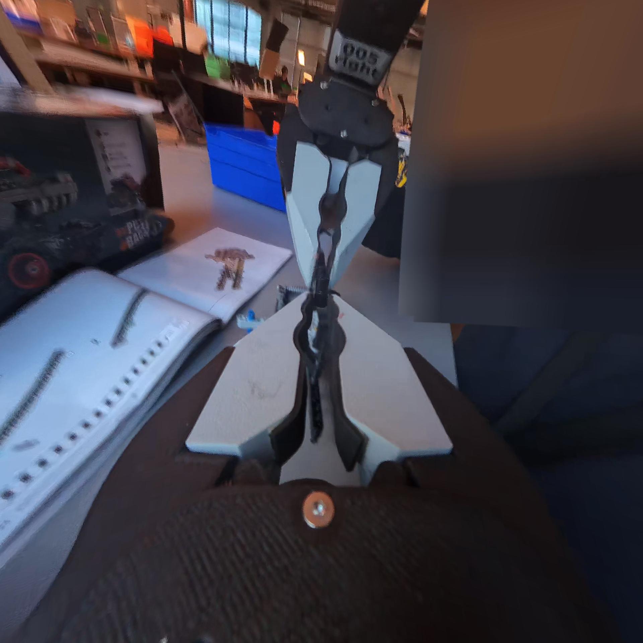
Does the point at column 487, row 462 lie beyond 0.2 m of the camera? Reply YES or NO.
NO.
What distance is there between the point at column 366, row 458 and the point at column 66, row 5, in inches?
205.3 in.
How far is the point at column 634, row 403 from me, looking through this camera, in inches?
7.1 in.
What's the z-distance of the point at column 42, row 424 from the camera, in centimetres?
16.2 cm.
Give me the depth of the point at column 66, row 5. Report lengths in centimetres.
289.0 cm.
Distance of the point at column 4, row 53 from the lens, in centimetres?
27.5 cm.
